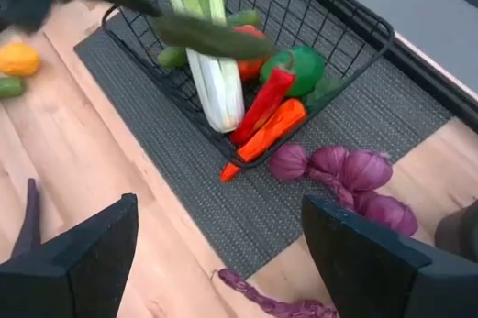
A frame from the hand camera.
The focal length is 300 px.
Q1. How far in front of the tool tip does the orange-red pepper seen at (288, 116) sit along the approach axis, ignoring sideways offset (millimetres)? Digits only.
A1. 291

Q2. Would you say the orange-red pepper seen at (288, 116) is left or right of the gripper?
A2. right

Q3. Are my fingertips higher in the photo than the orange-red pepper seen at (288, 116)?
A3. no

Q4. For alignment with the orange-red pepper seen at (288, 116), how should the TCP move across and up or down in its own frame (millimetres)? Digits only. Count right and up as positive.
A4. 111, -35

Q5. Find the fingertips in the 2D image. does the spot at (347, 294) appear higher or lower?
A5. lower

